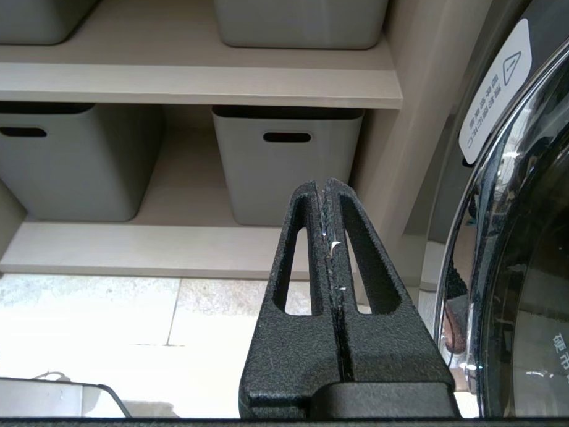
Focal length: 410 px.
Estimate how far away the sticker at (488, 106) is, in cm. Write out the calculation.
True size ~ 9.1 cm
Edge pixels: (462, 152), (529, 37)
Size in pixels = sqrt((529 - 462)**2 + (152 - 37)**2) = 133 px
Depth = focal length * true size / size in pixels = 410 * 9.1 / 133 = 28.1 cm
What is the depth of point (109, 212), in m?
0.84
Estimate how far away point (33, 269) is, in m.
0.81
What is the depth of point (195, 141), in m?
1.03
